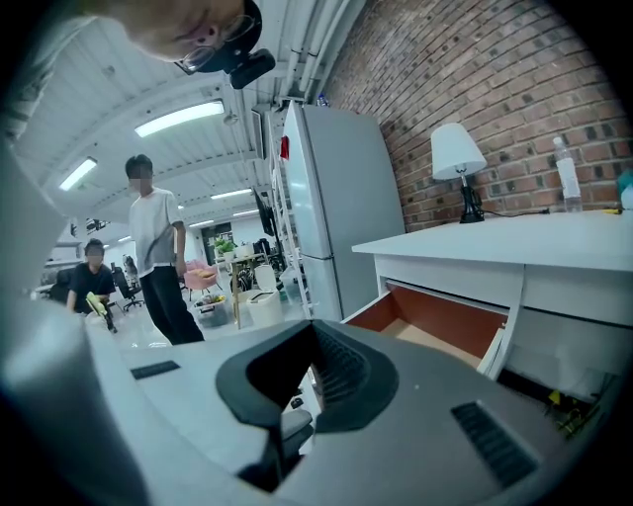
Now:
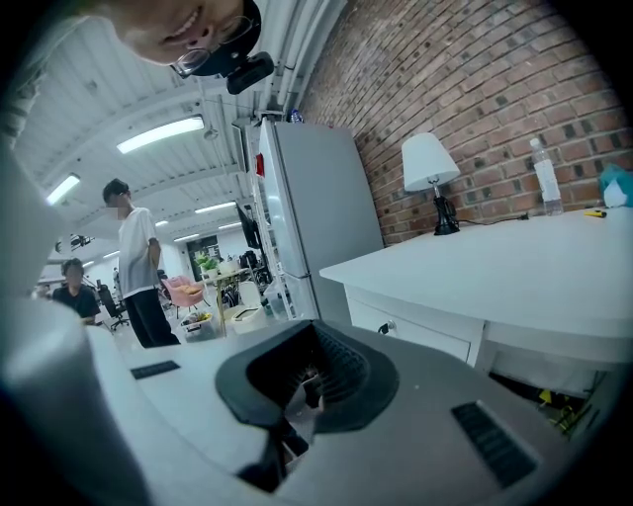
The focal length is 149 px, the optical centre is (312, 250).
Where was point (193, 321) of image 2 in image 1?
[206, 303]
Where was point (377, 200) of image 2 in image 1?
[401, 188]
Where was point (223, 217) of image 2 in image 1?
[238, 205]
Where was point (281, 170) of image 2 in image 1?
[309, 151]
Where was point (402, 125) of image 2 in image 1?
[429, 115]
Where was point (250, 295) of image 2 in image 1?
[266, 280]
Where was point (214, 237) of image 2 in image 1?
[228, 224]
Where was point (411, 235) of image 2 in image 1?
[435, 224]
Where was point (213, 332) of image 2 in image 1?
[226, 315]
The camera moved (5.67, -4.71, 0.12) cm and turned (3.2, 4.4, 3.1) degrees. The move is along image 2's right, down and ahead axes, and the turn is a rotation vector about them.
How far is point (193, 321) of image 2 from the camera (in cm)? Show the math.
In image 1: (206, 303)
Lens distortion: too large to triangulate
Estimated depth ≈ 136.3 cm
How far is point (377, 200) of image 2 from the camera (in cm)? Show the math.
In image 1: (401, 188)
Lens distortion: too large to triangulate
Estimated depth ≈ 86.7 cm
